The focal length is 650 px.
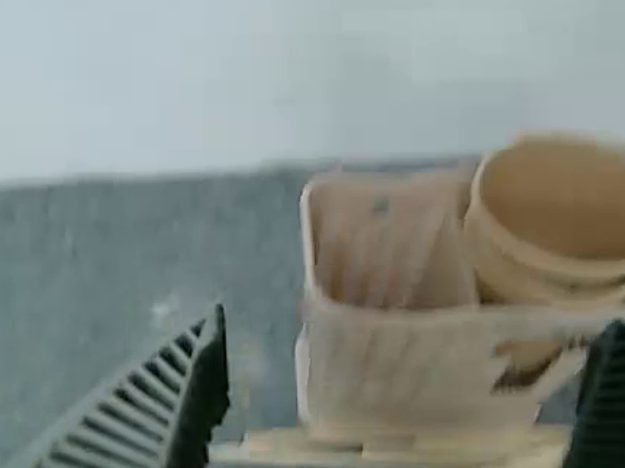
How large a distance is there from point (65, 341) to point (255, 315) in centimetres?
11.1

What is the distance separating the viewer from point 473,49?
44.4 cm

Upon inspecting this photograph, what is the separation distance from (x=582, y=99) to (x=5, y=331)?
0.420 meters

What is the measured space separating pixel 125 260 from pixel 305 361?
0.130 metres

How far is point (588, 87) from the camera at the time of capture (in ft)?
1.557

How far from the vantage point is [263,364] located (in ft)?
1.220

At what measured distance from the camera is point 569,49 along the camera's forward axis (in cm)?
44.6

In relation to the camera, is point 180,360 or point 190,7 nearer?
point 180,360

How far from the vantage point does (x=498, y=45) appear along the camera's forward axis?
0.441m

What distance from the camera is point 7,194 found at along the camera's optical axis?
0.429 metres

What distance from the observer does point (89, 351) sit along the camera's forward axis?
0.377 meters

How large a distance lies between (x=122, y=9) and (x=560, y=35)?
0.284 metres

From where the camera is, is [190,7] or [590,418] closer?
[590,418]

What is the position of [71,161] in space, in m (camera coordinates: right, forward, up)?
(-0.183, 0.493, 0.055)

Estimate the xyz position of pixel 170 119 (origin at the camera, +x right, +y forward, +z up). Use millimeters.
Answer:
(-104, 473, 84)

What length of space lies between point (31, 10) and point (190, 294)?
202 mm

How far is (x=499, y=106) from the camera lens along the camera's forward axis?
486mm

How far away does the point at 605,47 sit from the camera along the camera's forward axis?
0.446m

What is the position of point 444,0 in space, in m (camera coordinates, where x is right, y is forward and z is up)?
(0.082, 0.409, 0.146)

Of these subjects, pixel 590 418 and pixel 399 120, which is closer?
pixel 590 418

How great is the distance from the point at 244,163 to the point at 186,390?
41.7cm
